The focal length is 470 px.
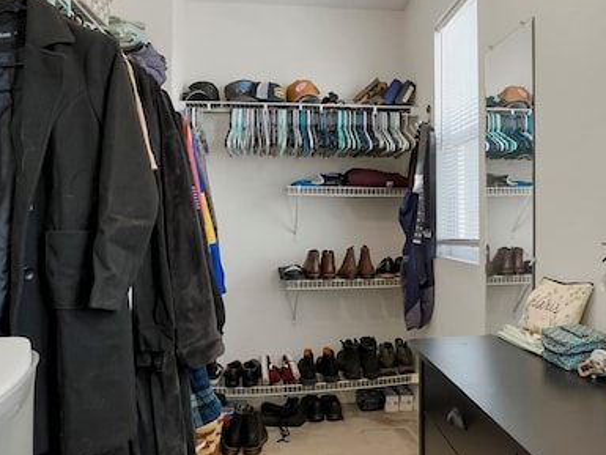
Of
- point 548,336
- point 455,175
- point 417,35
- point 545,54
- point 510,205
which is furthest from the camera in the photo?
point 417,35

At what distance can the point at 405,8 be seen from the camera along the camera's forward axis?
10.6 ft

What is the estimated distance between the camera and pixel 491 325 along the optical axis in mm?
1980

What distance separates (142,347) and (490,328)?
4.69 ft

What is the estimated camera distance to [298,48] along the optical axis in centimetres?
323

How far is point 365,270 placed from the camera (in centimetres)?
302

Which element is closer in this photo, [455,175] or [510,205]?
[510,205]

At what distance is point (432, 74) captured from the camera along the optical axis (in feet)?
8.94

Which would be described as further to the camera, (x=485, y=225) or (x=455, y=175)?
(x=455, y=175)

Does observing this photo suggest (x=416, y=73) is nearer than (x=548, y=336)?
No

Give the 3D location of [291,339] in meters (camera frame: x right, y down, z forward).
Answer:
(-0.06, 0.75, 3.22)

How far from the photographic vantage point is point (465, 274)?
2273 mm

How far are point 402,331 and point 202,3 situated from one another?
2617mm

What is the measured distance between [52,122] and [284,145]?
5.98 feet

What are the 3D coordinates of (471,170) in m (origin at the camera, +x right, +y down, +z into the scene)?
(0.83, -0.28, 2.22)

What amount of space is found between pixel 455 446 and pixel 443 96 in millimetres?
2013

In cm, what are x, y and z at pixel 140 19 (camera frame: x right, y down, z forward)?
(-93, -121, 279)

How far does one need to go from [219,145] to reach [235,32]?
783 millimetres

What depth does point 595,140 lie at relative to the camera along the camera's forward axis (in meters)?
1.28

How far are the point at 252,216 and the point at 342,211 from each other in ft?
2.00

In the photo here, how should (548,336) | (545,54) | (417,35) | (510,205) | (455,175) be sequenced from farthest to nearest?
(417,35), (455,175), (510,205), (545,54), (548,336)

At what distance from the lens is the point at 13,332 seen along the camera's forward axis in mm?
1055

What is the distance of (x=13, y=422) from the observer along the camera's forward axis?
2.11 feet
